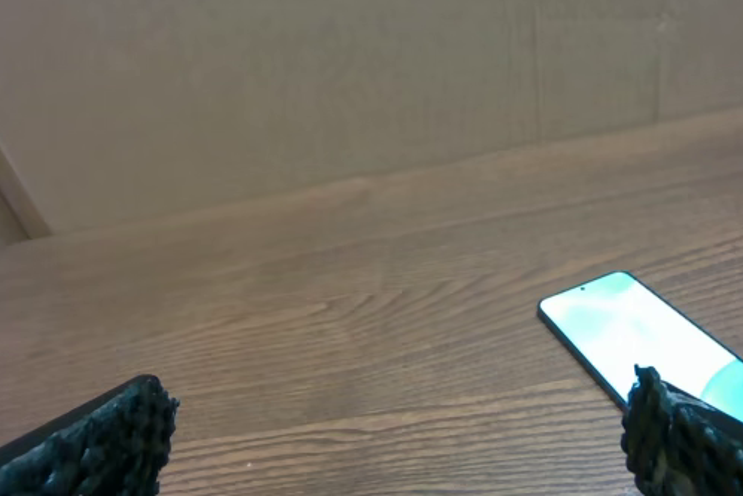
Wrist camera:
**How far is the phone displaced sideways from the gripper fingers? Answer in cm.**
right by 14.0 cm

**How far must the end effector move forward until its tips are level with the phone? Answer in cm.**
about 17.9 cm

